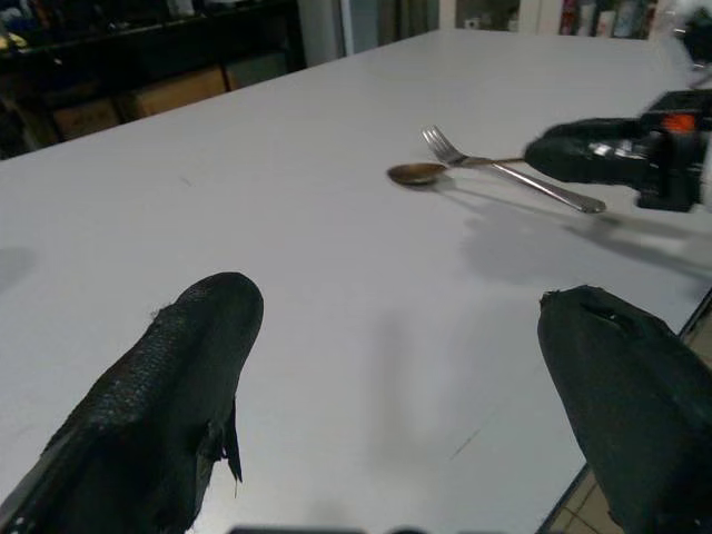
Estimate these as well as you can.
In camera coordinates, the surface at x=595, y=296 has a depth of 8.6 cm.
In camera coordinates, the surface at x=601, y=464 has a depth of 7.8 cm.
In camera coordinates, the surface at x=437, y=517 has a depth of 17.3 cm.
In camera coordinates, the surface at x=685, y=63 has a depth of 21.1 cm.
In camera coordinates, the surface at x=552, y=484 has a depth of 17.7 cm.
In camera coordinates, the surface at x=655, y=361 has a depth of 6.7 cm.
